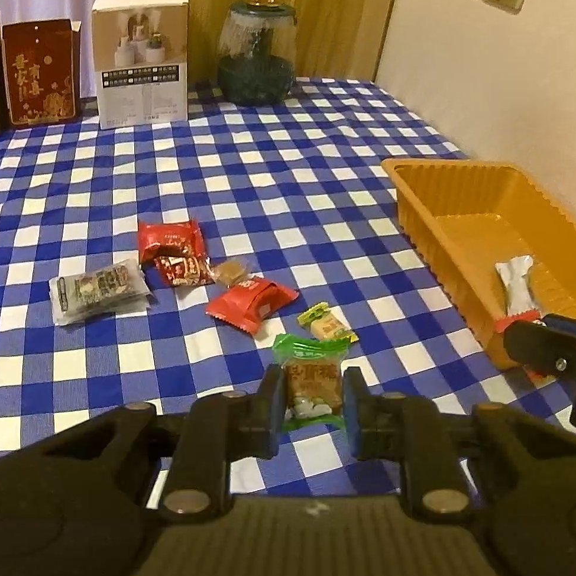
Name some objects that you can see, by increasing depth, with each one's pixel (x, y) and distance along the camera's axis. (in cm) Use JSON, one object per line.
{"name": "clear plastic snack packet", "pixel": [119, 286], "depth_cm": 34.3}
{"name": "red candy packet", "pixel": [245, 306], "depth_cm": 34.5}
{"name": "clear plastic snack packet", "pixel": [227, 273], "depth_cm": 38.5}
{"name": "red candy packet", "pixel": [181, 239], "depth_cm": 39.6}

